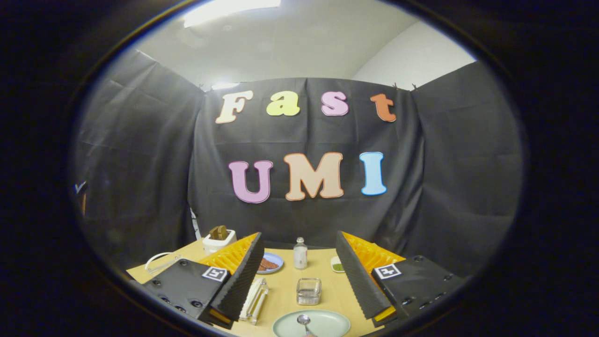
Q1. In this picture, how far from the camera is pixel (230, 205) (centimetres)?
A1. That's 94.5 cm.

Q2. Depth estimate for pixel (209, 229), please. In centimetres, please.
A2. About 92.7 cm from the camera.

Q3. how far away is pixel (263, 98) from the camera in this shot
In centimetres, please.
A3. Somewhere near 103.3 cm.

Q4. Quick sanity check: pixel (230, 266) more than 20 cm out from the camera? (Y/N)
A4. N

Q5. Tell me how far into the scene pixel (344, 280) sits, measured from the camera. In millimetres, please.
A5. 461 mm, roughly.

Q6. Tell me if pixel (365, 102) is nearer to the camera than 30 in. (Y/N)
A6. N

